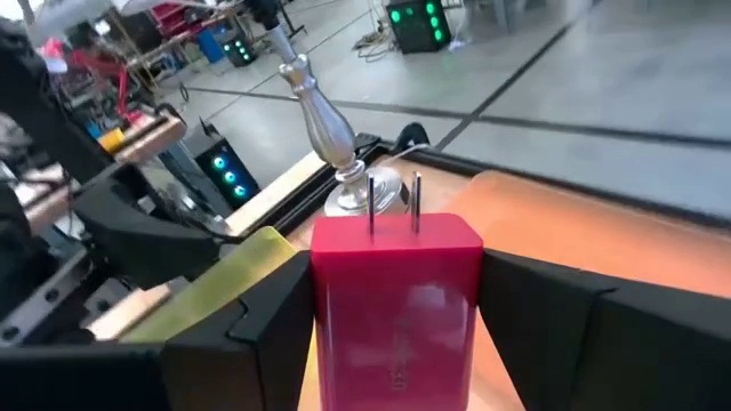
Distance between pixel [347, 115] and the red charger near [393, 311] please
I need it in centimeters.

312.0 cm

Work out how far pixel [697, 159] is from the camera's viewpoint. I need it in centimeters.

144.3 cm

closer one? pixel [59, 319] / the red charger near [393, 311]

the red charger near [393, 311]

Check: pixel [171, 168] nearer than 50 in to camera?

no

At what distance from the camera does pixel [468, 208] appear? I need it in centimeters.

44.4 cm

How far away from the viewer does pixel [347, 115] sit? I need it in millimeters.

3122 mm

